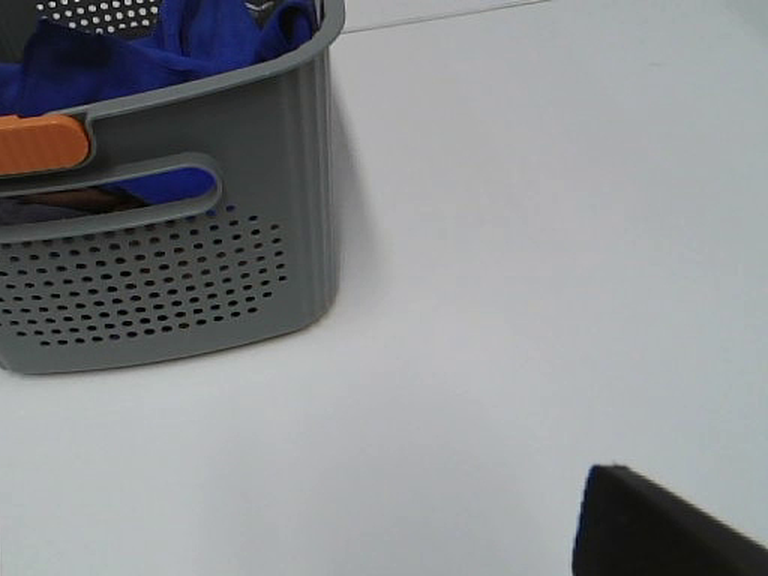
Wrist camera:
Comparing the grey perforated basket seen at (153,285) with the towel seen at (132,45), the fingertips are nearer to the grey perforated basket.
